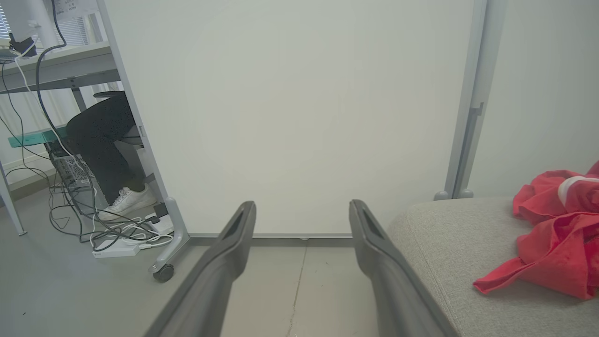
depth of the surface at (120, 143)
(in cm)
135.8 centimetres

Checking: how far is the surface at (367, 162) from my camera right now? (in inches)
28.4 inches

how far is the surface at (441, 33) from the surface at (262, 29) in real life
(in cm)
45.4 centimetres

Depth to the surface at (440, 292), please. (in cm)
29.2 centimetres

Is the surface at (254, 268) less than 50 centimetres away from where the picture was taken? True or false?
false

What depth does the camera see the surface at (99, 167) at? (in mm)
1236 millimetres

